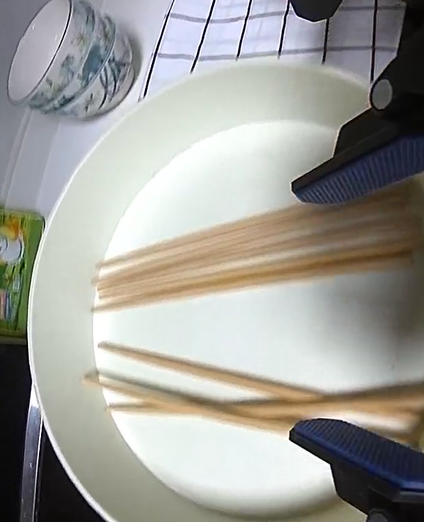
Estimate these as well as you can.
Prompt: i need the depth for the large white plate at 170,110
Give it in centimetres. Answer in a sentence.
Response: The z-distance from the camera to the large white plate at 170,110 is 27.4cm.

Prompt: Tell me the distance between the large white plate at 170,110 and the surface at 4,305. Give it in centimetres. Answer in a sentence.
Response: The distance separating the large white plate at 170,110 and the surface at 4,305 is roughly 26.5cm.

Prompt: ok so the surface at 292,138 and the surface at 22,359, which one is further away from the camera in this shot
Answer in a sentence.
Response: Comparing the surface at 292,138 with the surface at 22,359, the object at greater depth is the surface at 22,359.

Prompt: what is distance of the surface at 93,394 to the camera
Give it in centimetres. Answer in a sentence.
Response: From the lens, the surface at 93,394 is about 29.9cm away.

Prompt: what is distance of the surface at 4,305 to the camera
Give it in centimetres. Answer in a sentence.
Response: The surface at 4,305 sits 39.2cm from the camera.

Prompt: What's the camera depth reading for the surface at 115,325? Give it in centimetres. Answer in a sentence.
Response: Looking through the camera, the surface at 115,325 is about 31.3cm away.

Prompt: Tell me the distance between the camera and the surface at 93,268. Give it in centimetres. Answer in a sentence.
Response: Measured from the camera, the surface at 93,268 is 32.6cm away.

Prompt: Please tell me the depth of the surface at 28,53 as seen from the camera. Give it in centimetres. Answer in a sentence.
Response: In camera coordinates, the surface at 28,53 has a depth of 37.0cm.

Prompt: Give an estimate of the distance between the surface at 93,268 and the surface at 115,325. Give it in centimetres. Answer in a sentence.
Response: From the surface at 93,268 to the surface at 115,325 it is 5.1cm.

